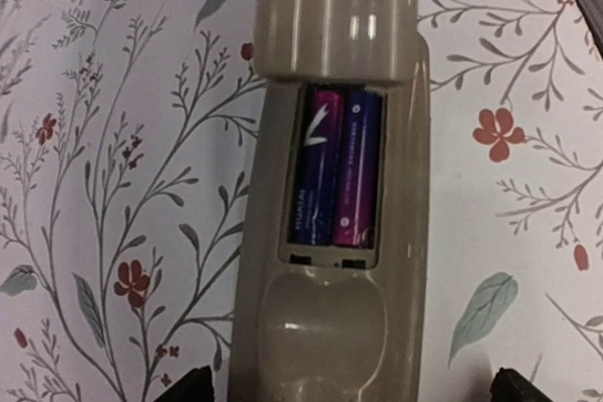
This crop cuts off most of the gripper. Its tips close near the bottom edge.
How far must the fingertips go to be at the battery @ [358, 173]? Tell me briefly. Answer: Approximately 5.9 centimetres.
